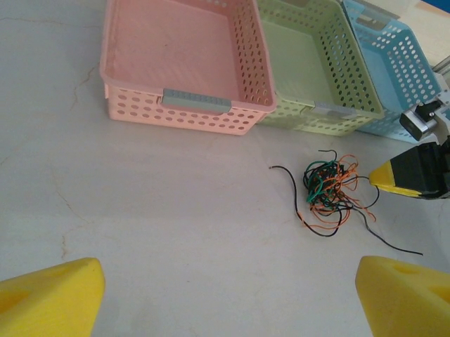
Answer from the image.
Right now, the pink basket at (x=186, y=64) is 399 millimeters from the gripper tips.
